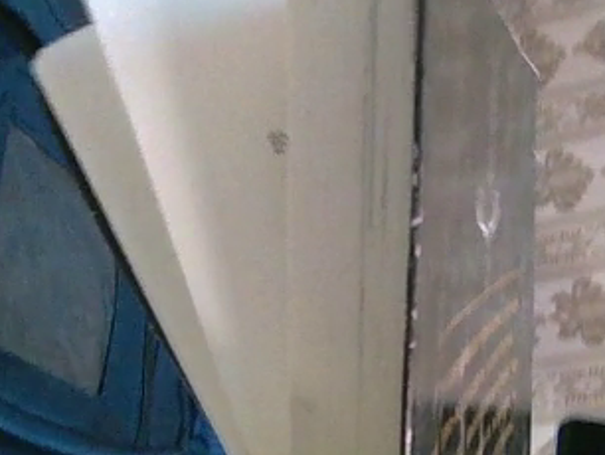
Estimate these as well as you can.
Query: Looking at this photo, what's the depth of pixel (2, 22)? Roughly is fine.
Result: Approximately 27 cm
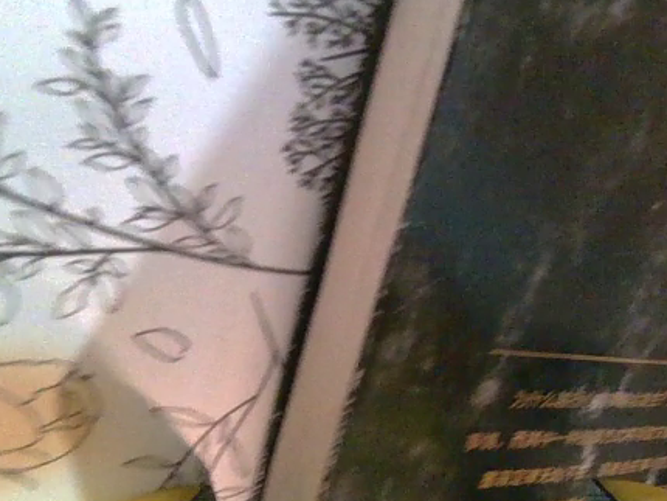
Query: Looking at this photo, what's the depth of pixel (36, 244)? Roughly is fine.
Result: Approximately 7 cm
